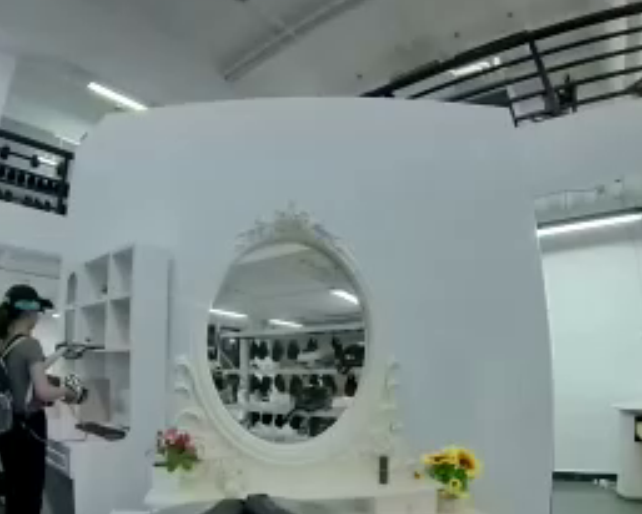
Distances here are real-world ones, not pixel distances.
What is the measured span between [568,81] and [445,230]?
8.833ft

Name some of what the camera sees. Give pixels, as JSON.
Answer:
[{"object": "mirror", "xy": [286, 343]}]

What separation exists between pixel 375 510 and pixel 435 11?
6.089m

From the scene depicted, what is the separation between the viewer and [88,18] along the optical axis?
13.132 ft

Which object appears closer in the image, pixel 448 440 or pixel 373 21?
pixel 448 440

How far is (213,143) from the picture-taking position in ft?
7.608

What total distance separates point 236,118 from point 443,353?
183.1cm

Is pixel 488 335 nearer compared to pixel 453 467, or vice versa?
pixel 453 467

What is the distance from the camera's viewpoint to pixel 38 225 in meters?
3.331

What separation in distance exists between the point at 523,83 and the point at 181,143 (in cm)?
285.7

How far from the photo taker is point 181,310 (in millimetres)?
2096

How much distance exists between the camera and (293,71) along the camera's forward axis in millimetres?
5948

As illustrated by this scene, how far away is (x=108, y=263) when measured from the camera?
7.157 feet

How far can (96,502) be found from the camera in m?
1.443

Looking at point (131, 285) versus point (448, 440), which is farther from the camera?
point (131, 285)

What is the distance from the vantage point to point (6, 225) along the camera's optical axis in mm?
3024

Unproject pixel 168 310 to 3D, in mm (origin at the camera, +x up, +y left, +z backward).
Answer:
(-311, 907, -2122)

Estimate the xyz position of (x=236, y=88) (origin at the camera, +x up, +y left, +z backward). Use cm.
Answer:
(286.8, 133.9, -611.3)
